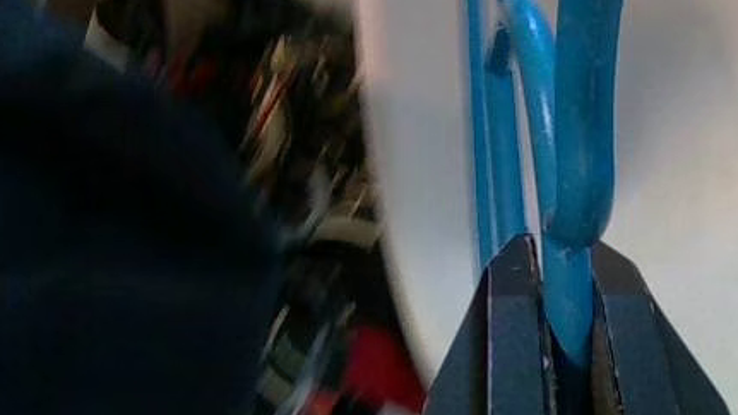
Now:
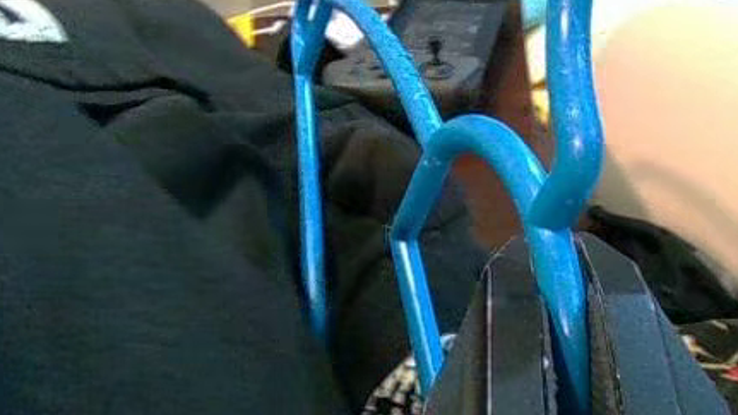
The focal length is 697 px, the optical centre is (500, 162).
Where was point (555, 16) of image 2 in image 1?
moved
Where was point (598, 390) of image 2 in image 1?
on the gripper
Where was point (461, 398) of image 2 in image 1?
on the gripper
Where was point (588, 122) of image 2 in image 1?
moved
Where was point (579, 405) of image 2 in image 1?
on the gripper
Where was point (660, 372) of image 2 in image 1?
on the gripper
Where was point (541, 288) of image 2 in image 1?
on the gripper
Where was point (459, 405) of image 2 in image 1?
on the gripper
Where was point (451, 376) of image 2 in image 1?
on the gripper
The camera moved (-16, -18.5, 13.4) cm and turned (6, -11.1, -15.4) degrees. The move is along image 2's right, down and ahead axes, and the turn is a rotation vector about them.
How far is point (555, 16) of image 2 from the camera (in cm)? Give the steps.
Match in image 1: it moved, so can't triangulate
Estimated depth ≈ 8.6 cm
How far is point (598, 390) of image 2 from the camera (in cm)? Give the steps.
Match in image 1: it moves with the camera, so can't triangulate
Estimated depth ≈ 7.5 cm
